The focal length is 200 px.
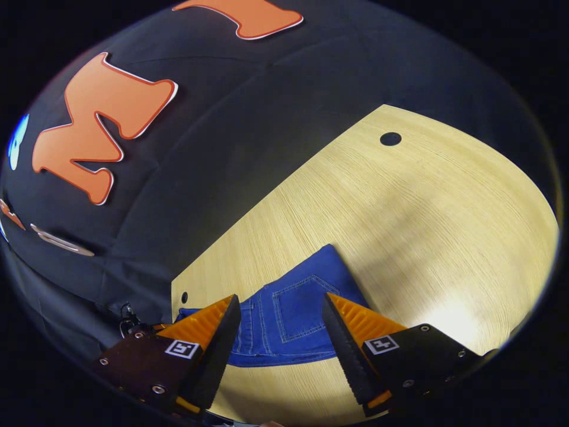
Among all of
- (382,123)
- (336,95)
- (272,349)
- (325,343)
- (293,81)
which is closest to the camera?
(325,343)

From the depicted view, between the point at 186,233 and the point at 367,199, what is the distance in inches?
20.20

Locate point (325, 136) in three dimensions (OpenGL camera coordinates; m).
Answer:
(0.116, 0.240, -0.478)

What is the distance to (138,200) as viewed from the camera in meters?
0.365

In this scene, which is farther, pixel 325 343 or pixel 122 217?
pixel 122 217

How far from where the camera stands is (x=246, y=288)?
424 mm

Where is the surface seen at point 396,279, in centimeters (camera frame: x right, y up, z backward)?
(17.2, -11.1, -23.6)

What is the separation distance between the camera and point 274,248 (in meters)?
0.438

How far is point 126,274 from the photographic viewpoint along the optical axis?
1.900ft

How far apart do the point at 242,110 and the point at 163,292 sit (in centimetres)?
90.5

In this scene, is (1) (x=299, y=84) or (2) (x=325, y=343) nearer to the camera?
(2) (x=325, y=343)

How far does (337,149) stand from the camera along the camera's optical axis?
483mm

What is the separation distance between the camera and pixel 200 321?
9.4cm

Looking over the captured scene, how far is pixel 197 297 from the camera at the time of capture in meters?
0.537

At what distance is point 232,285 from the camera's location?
45.8 cm

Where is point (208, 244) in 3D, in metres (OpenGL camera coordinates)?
(-0.267, -0.125, -0.627)

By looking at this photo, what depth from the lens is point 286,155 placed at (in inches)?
18.66

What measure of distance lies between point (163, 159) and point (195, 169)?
0.080 meters

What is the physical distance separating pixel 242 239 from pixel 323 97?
48.4 cm

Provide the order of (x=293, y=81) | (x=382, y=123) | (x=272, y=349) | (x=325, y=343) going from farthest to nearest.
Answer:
(x=382, y=123) > (x=293, y=81) > (x=272, y=349) > (x=325, y=343)

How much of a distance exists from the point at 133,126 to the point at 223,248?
0.474 metres

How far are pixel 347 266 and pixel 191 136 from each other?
0.403 metres

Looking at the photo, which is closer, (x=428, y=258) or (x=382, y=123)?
(x=428, y=258)
